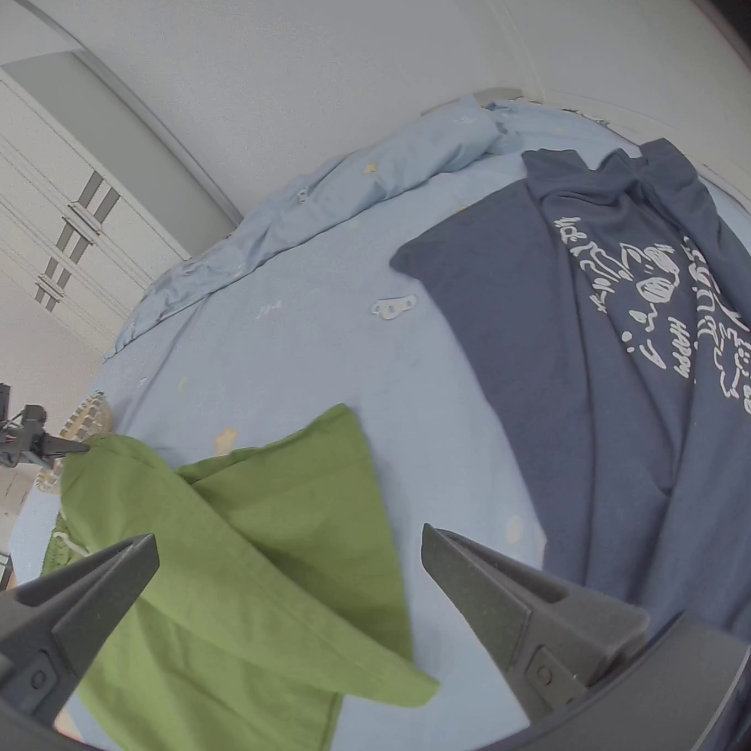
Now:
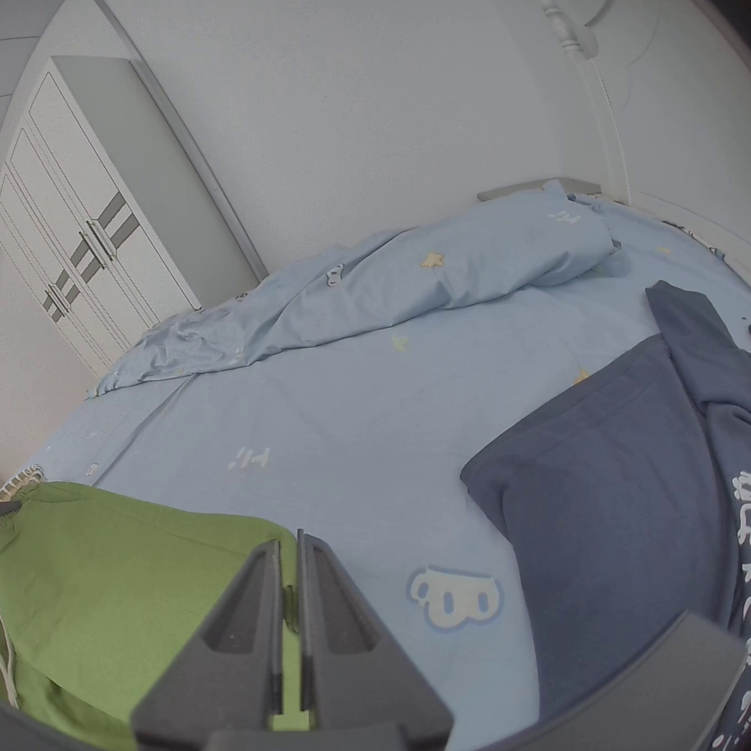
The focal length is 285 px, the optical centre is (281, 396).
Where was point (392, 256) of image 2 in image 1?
[342, 172]
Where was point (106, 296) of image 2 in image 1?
[98, 271]
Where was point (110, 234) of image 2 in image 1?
[93, 211]
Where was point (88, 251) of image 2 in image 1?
[73, 232]
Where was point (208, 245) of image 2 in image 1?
[185, 202]
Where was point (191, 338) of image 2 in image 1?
[197, 270]
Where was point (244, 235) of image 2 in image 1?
[215, 187]
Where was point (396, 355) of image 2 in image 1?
[352, 231]
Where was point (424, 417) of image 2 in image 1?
[370, 252]
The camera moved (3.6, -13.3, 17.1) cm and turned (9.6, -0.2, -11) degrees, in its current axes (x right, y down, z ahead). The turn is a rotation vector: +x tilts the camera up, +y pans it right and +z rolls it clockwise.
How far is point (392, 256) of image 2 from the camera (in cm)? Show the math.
Match in image 1: (342, 172)
Lens distortion: too large to triangulate
Depth by eye ≈ 42.0 cm
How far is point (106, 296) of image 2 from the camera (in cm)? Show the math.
Match in image 1: (98, 271)
Lens distortion: too large to triangulate
Depth by eye ≈ 142.6 cm
